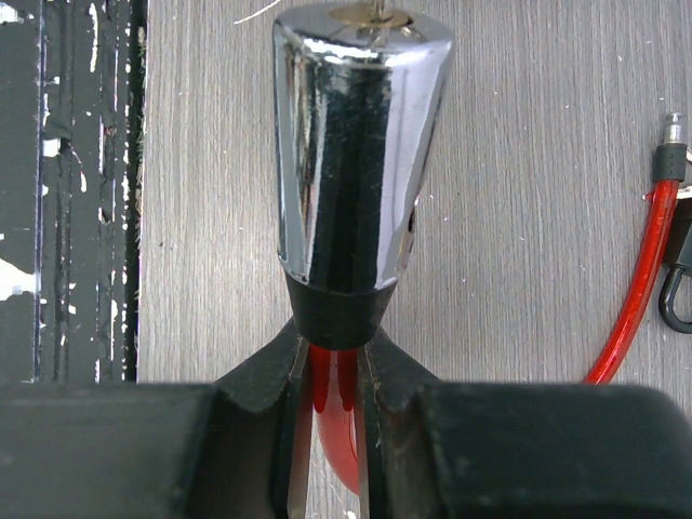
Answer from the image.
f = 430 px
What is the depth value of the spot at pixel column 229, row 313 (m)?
0.294 meters.

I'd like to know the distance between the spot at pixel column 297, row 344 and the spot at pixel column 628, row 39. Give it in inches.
13.9 inches.

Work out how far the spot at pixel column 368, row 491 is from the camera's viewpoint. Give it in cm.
6.9 centimeters.

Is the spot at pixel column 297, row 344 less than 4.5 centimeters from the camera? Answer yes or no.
No.

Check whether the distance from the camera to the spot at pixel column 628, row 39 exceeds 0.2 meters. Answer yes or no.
Yes.

